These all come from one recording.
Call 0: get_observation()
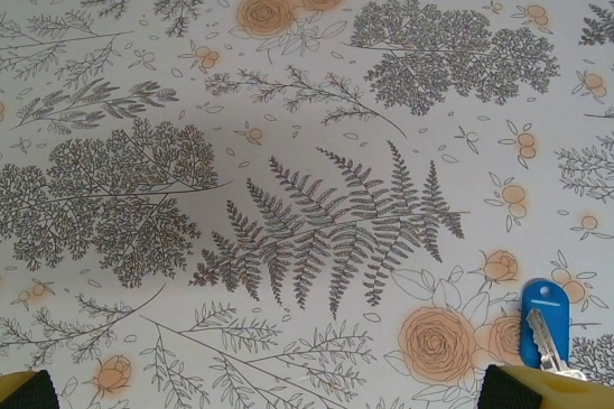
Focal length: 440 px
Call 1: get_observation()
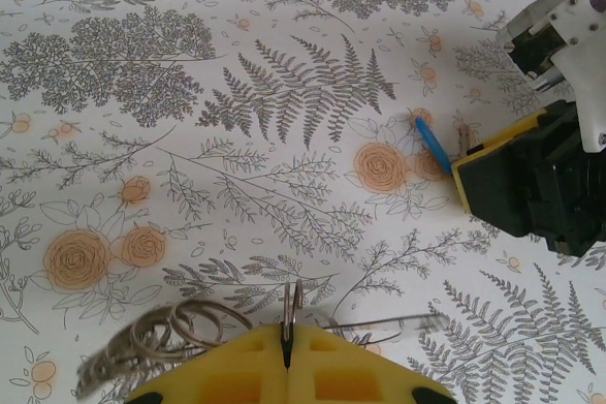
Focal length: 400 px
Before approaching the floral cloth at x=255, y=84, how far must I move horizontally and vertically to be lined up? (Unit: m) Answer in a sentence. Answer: The alignment correction needed for the floral cloth at x=255, y=84 in the end effector's frame is 0.021 meters to the left and 0.016 meters up.
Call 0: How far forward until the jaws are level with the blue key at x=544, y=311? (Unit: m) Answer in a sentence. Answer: Projected onto the approach axis, the distance from the fingertips to the blue key at x=544, y=311 comes to 0.118 meters.
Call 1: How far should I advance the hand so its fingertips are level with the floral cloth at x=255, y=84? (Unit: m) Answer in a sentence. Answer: In the gripper's forward direction, the gap from the tips to the floral cloth at x=255, y=84 measures 0.247 meters.
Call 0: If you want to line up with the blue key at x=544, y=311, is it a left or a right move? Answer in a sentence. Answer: Measured against the claw, the blue key at x=544, y=311 lies right.
